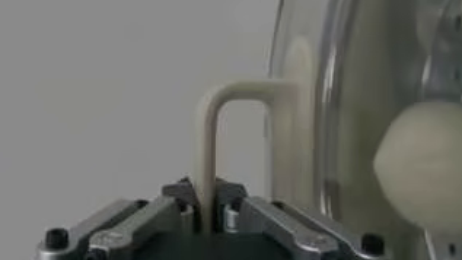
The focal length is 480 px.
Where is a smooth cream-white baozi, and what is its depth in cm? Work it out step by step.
Location: (437, 174)
Edges: (437, 102), (437, 231)
Apparent size = 231 - 102 = 129 px
Real size ≈ 7.3 cm
Depth = focal length × real size / apparent size = 480 × 7.3 / 129 = 27.2 cm
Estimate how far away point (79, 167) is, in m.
0.483
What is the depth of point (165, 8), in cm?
49.9
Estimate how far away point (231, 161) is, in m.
0.503
